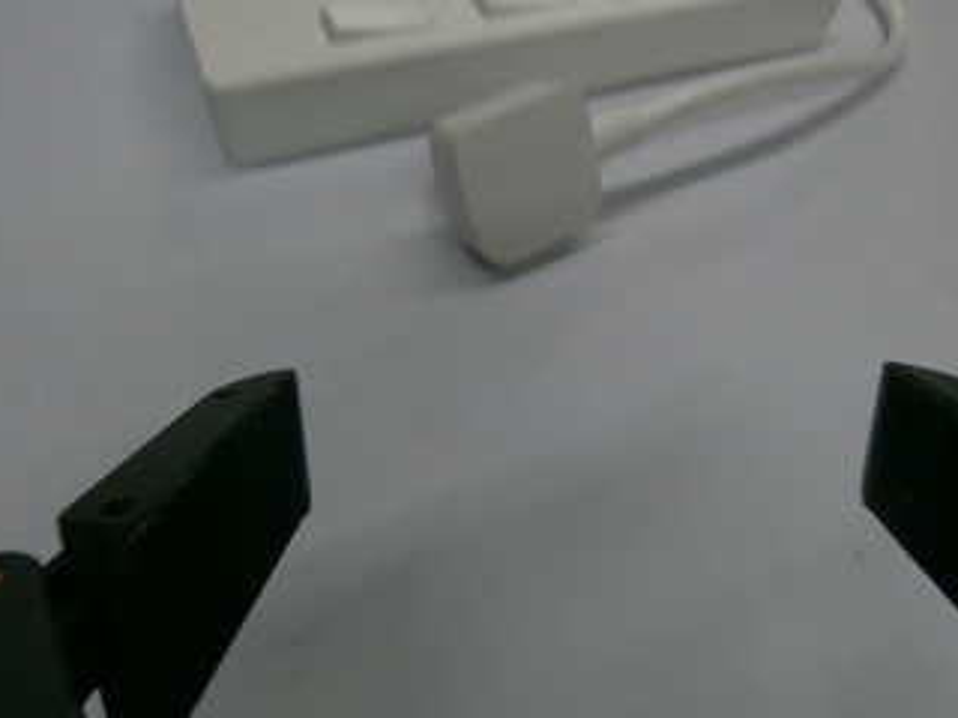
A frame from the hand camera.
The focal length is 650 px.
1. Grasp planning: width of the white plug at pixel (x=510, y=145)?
approximately 0.038 metres
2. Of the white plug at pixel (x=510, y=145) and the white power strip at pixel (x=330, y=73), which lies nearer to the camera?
the white plug
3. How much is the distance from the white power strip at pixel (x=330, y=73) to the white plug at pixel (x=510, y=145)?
approximately 0.059 metres
